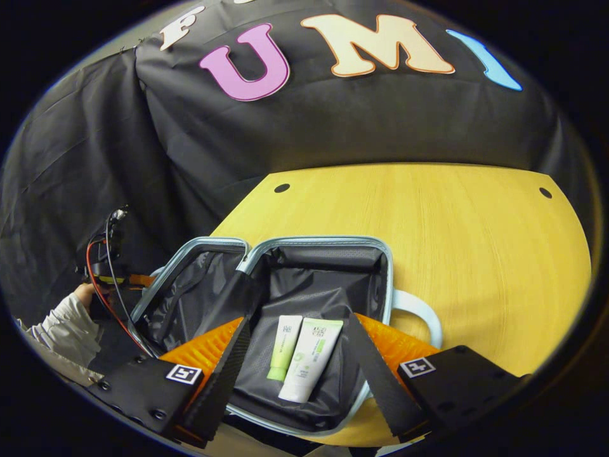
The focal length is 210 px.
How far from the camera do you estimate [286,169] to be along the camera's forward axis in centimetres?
70.9

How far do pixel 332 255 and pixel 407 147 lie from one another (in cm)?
46.9

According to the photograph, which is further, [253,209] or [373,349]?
[253,209]

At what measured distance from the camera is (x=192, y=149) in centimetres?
69.7

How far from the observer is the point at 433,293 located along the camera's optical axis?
10.01 inches

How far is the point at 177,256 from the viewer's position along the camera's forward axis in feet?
1.308

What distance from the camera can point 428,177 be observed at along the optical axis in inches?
18.96

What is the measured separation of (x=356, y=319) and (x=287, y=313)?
0.615 ft

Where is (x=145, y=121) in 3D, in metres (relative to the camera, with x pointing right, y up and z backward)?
(-0.678, 0.538, -0.550)

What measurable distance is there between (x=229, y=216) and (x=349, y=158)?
0.444 m

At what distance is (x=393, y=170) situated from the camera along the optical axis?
0.556m

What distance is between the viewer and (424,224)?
36.7 centimetres

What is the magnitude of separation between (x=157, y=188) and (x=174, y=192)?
0.095 metres

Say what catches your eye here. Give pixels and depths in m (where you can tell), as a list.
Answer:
- wooden table (460, 242): 0.302 m
- sleeve (66, 327)
- light-blue suitcase (320, 242): 0.311 m

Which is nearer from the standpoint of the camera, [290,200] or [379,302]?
[379,302]

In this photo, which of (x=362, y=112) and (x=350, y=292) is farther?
(x=362, y=112)

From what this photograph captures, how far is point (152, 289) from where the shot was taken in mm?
333

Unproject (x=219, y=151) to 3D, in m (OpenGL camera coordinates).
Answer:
(-0.329, 0.345, -0.691)
